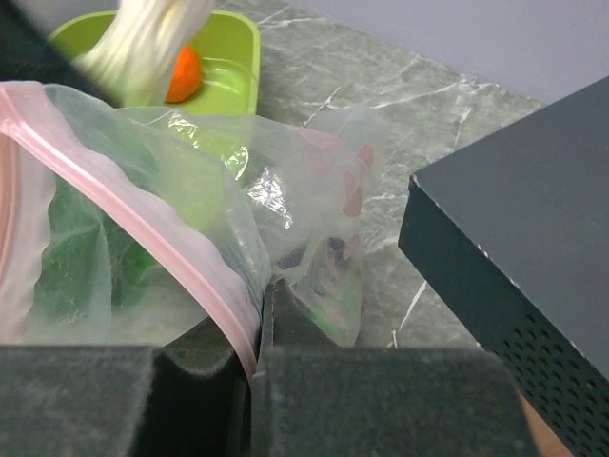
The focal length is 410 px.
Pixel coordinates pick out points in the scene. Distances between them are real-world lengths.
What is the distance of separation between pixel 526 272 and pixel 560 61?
509mm

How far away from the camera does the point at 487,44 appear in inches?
21.37

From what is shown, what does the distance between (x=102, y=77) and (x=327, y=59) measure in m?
0.427

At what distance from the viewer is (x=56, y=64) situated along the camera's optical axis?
214 millimetres

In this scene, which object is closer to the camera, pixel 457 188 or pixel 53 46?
pixel 457 188

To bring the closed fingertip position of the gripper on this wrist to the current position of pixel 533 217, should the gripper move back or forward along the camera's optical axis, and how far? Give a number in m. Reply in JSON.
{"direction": "back", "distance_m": 0.019}

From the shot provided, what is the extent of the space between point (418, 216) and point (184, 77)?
46.5 cm

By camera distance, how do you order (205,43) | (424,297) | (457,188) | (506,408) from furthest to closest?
(205,43)
(424,297)
(457,188)
(506,408)

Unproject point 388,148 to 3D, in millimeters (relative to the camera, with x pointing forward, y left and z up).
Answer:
(520, -104, 100)

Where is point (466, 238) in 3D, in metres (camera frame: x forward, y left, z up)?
(0.129, -0.050, -0.003)

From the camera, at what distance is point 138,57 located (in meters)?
0.236

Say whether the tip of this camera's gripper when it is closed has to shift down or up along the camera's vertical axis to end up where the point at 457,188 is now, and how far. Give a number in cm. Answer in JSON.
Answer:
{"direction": "up", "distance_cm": 3.1}

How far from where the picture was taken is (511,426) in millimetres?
31

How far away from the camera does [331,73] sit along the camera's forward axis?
0.585 meters

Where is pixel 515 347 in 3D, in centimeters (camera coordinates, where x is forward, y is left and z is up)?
(13.2, -6.6, -3.7)

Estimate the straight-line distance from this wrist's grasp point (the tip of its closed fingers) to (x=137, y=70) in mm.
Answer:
165

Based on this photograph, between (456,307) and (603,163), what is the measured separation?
6.8 cm

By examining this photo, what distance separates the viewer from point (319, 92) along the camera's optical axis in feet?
1.861

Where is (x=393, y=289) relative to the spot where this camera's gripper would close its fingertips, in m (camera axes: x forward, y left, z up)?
(0.282, -0.105, -0.045)

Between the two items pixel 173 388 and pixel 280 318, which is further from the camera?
pixel 280 318

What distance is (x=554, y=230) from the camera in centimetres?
12.7

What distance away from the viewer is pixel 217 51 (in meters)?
0.561

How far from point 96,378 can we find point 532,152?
0.152m

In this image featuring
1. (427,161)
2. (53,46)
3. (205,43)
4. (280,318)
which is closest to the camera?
(280,318)

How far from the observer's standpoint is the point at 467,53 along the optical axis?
1.864 ft

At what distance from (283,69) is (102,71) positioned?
1.295 ft

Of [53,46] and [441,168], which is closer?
[441,168]
